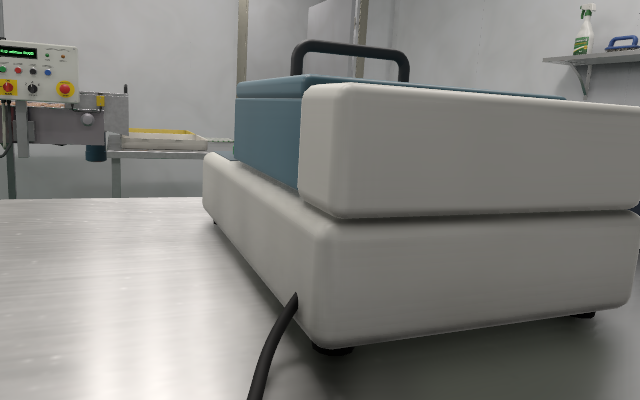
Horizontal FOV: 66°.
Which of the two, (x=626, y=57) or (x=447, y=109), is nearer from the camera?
(x=447, y=109)

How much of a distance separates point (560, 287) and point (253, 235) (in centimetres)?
18.2

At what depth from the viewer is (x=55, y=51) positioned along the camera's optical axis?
212.0 centimetres

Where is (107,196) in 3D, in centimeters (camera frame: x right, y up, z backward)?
(-165.9, 2.7, -385.5)

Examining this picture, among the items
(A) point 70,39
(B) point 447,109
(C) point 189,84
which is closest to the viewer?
(B) point 447,109

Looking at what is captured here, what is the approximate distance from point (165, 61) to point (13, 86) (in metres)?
1.845

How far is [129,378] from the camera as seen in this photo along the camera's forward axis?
211 millimetres

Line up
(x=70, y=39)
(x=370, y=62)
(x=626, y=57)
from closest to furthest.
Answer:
(x=626, y=57)
(x=70, y=39)
(x=370, y=62)

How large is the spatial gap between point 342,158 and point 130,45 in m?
3.958

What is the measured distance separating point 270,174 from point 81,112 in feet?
7.538

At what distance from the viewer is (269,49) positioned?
19.237 ft

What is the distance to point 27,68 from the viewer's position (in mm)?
2093

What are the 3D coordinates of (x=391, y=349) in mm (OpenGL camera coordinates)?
(36, -76, -251)

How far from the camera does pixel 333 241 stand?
21.4 cm

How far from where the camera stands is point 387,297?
0.228 m

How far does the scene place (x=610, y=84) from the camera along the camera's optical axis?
100.20 inches

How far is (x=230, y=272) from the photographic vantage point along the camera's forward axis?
13.86 inches

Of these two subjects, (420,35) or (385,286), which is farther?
(420,35)

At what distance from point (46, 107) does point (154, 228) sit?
2138 mm

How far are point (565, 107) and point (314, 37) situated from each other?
16.797ft

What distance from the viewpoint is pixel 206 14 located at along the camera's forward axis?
3879 mm

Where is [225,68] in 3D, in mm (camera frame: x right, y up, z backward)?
(-767, 1068, -4011)
